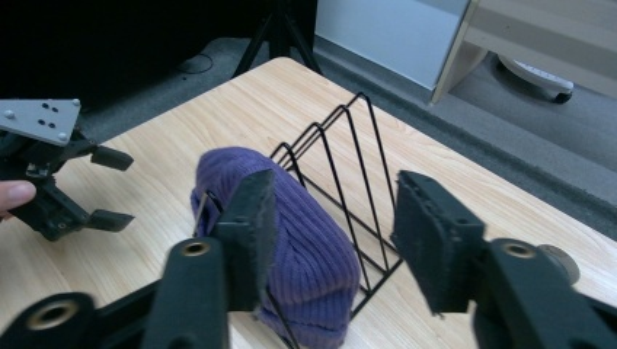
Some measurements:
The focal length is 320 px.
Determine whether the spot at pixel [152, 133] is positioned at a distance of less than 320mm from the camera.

No.

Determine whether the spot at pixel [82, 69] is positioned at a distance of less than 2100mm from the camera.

Yes.

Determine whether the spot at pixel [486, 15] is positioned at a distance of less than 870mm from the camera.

No.

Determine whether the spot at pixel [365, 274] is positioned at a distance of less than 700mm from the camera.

Yes.

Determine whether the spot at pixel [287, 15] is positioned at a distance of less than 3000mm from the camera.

Yes.

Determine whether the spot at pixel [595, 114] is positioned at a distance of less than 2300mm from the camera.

Yes.

